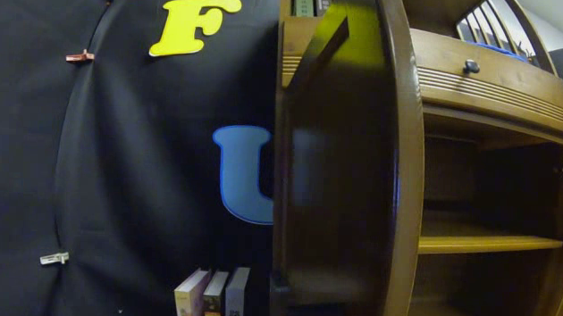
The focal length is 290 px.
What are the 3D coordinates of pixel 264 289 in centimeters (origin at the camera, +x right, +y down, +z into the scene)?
(-4.9, 43.4, 75.1)

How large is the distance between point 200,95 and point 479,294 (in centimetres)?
105.3

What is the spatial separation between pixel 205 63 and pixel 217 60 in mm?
40

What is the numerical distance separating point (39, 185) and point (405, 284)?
86.9cm

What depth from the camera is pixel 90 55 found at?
76.7 cm

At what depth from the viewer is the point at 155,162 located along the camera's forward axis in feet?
2.589

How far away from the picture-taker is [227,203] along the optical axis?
0.779m

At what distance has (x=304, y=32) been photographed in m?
0.396

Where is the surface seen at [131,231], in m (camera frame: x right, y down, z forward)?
(-0.458, 0.233, 0.756)

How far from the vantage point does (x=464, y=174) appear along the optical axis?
69.9 cm

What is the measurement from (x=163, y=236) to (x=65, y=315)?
0.459 meters

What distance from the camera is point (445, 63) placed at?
1.250 feet

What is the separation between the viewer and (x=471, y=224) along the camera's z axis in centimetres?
57.9

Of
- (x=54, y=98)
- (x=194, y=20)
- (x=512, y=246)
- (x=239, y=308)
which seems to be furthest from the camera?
(x=194, y=20)

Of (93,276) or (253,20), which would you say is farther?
(253,20)

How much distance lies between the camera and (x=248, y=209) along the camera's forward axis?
2.535 ft

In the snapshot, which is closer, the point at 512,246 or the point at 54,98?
the point at 512,246

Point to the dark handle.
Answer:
(306, 309)
